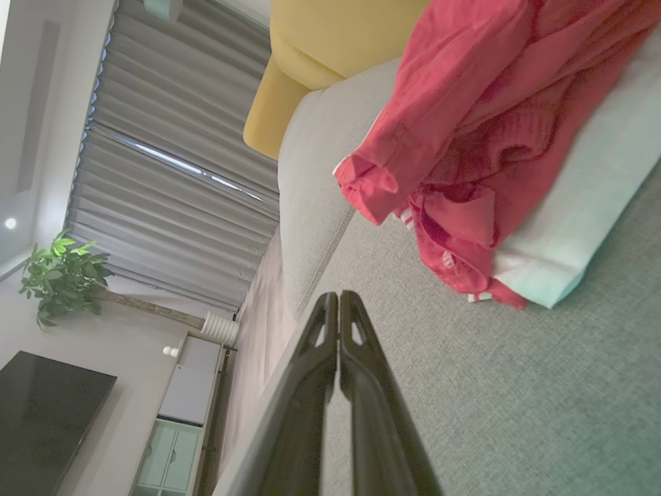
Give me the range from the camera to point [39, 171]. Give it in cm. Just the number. 326.5
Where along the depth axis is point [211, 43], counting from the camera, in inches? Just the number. 125.5
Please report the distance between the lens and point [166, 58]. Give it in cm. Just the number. 318.6
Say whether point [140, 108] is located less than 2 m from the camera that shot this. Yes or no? No
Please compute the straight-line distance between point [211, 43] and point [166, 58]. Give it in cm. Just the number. 42.9
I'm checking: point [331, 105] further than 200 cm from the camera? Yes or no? No
